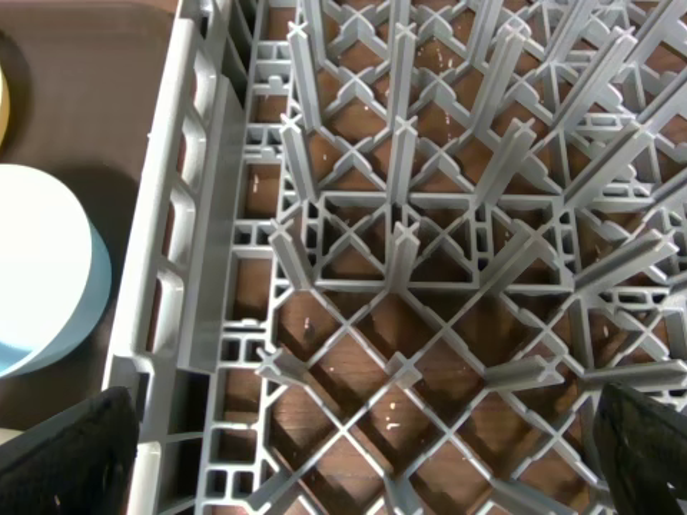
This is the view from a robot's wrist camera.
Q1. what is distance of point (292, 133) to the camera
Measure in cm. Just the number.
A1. 21.0

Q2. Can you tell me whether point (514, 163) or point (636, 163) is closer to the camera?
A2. point (514, 163)

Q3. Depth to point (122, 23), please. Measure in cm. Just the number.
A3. 34.5

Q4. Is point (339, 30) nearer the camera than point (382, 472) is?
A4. No

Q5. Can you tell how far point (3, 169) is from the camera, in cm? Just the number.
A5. 25.3

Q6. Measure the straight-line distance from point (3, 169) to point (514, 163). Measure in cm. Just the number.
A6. 27.0

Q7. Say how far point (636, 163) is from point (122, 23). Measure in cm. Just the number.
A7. 37.1

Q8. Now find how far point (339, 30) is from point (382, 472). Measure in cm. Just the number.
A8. 28.2

